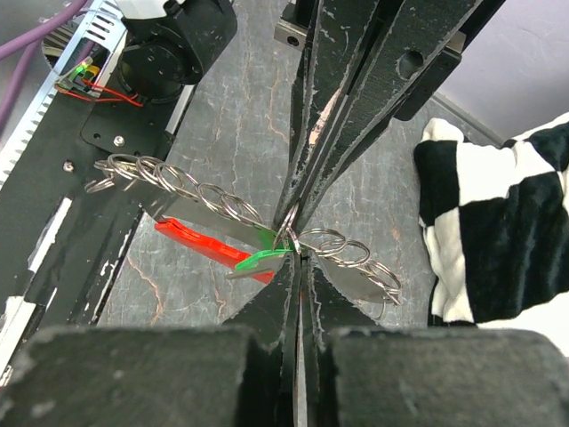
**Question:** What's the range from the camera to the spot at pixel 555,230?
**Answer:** About 44.5cm

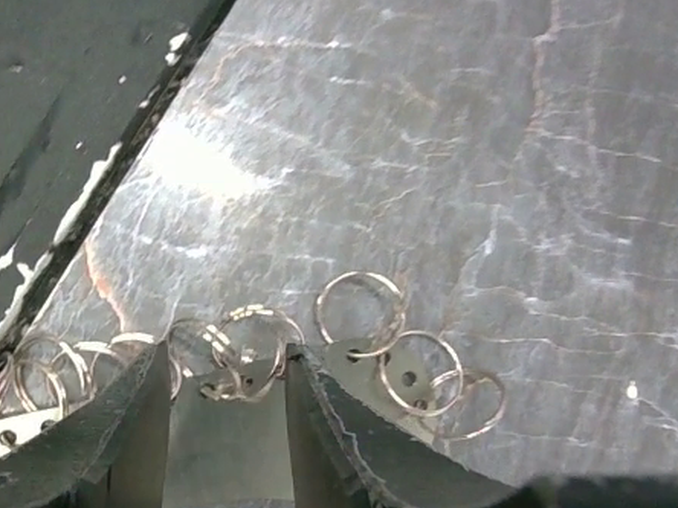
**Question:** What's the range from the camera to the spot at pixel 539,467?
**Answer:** About 20.1cm

